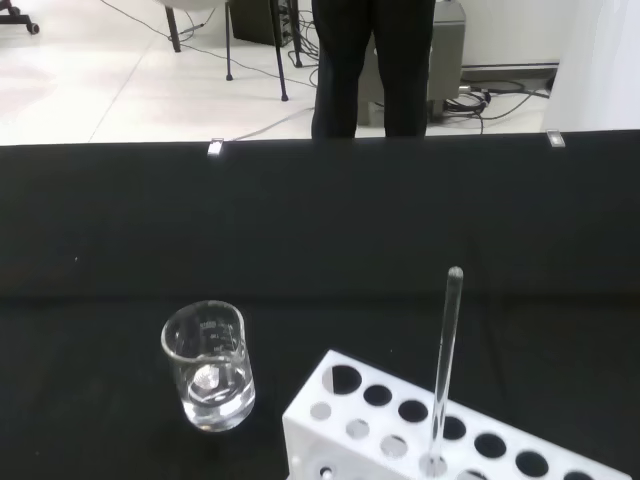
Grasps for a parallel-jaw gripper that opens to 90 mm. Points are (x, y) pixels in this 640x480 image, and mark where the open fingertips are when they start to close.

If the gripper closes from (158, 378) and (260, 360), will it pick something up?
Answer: Yes

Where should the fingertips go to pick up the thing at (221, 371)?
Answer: [[155, 365], [258, 337]]

